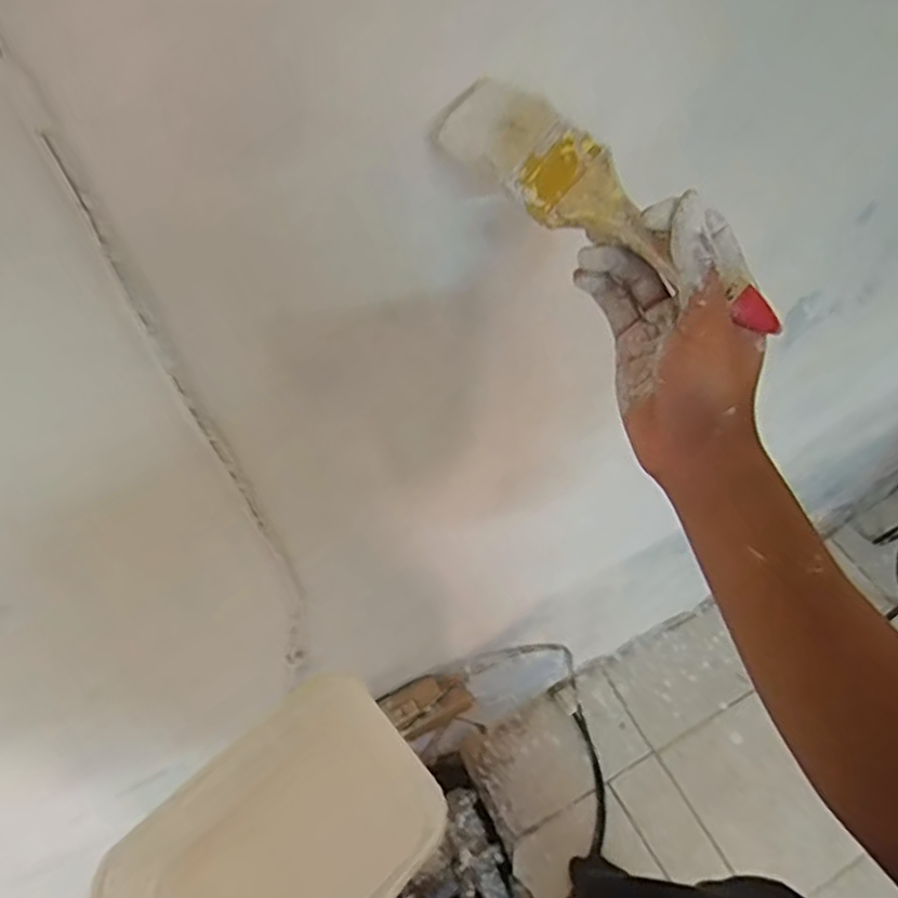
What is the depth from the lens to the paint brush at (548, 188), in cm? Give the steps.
Edges: (442, 111), (677, 282)
Real span across the view: about 13.6 cm
Span in the image = sqrt((677 - 442)^2 + (282 - 111)^2) = 291 px
Focal length: about 710 px
Depth = focal length * real span / span in the image = 710 * 13.6 / 291 = 33.2 cm
